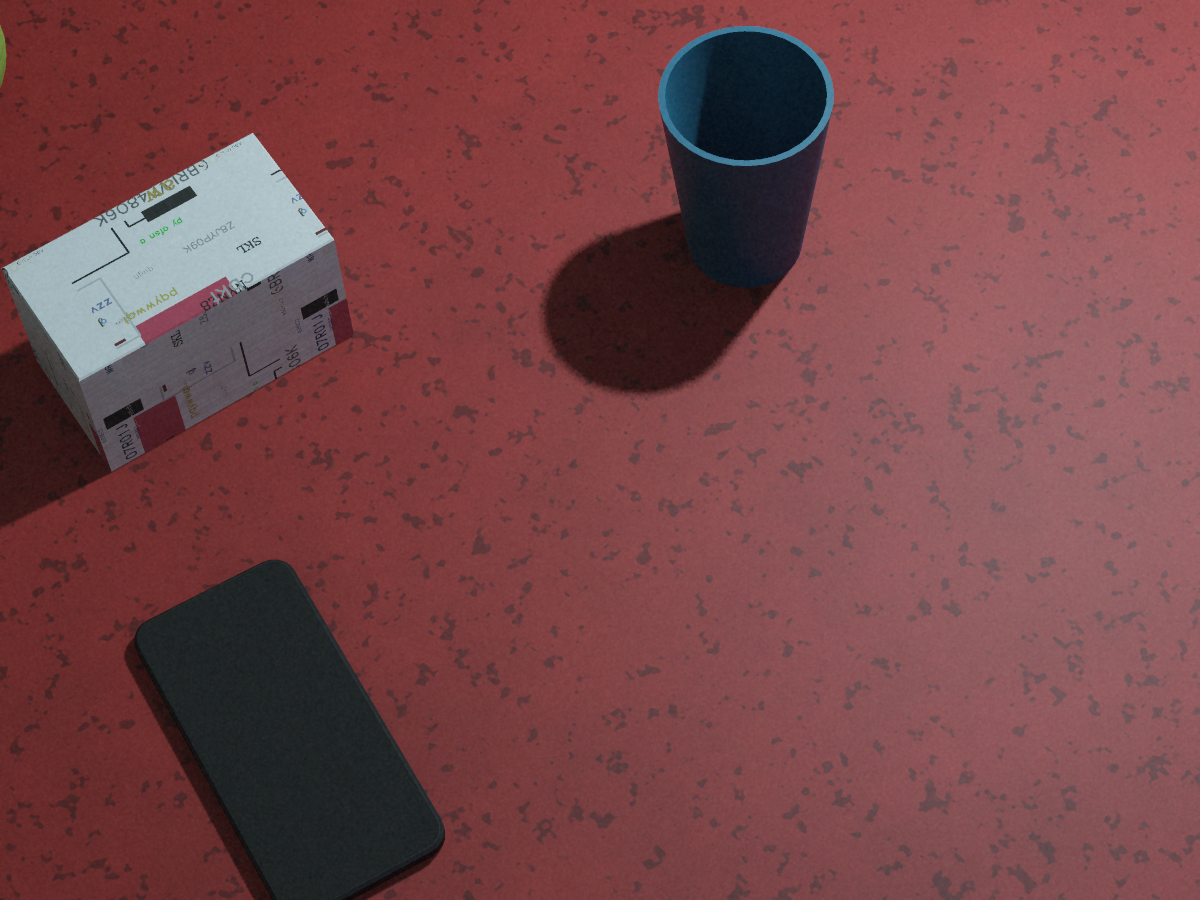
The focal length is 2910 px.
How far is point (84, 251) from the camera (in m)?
1.271
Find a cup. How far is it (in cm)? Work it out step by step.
Location: (745, 119)
Opposite edges: (666, 138), (817, 172)
Apparent size = sqrt((817 - 666)**2 + (172 - 138)**2) = 155 px
Physical size ~ 6.9 cm
Depth = focal length * physical size / apparent size = 2910 * 6.9 / 155 = 129.5 cm
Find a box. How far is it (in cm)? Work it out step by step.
Location: (181, 300)
Opposite edges: (47, 375), (319, 221)
Apparent size = sqrt((319 - 47)**2 + (375 - 221)**2) = 313 px
Physical size ~ 14.2 cm
Depth = focal length * physical size / apparent size = 2910 * 14.2 / 313 = 132.0 cm
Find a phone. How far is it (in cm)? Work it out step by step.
Location: (288, 738)
Opposite edges: (208, 782), (368, 695)
Apparent size = sqrt((368 - 208)**2 + (782 - 695)**2) = 182 px
Physical size ~ 7.7 cm
Depth = focal length * physical size / apparent size = 2910 * 7.7 / 182 = 123.1 cm
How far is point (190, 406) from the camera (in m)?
1.301
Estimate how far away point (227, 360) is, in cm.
129.1
